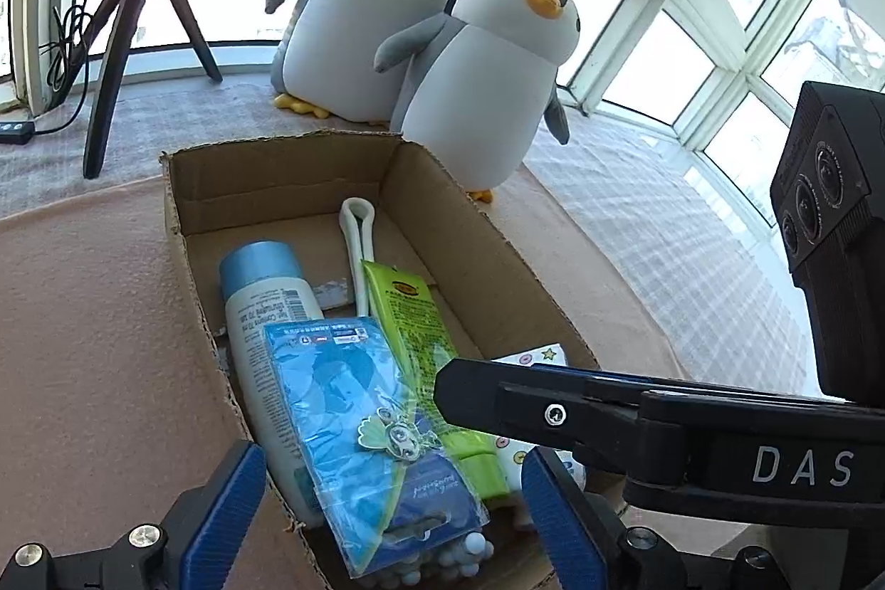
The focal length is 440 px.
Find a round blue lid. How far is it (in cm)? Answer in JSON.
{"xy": [263, 260], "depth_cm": 21.0}
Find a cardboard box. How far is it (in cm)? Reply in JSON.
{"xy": [231, 196], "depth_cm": 24.4}
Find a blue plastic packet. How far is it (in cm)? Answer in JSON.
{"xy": [393, 497], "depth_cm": 14.6}
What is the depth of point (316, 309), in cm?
20.5
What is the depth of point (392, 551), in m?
0.131
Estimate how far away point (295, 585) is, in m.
0.163
